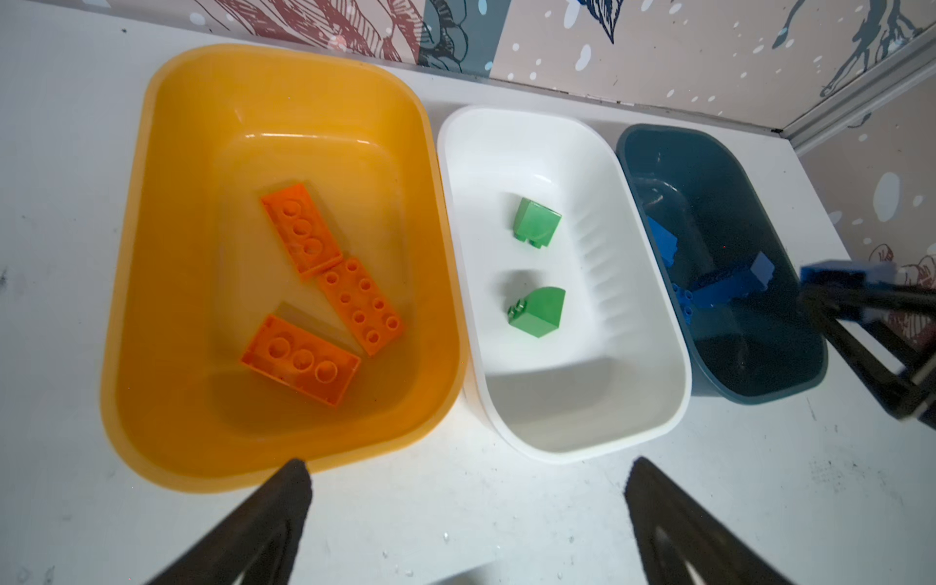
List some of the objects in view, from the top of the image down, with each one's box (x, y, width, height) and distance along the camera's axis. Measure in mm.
- orange plastic bin: [101, 45, 367, 446]; 215 mm
- white plastic bin: [437, 107, 254, 356]; 281 mm
- dark teal plastic bin: [616, 125, 211, 279]; 327 mm
- orange toy brick: [261, 184, 82, 94]; 232 mm
- green toy brick: [513, 198, 49, 51]; 288 mm
- orange toy brick: [316, 257, 88, 99]; 234 mm
- green toy brick: [507, 287, 59, 51]; 246 mm
- orange toy brick: [240, 315, 121, 91]; 208 mm

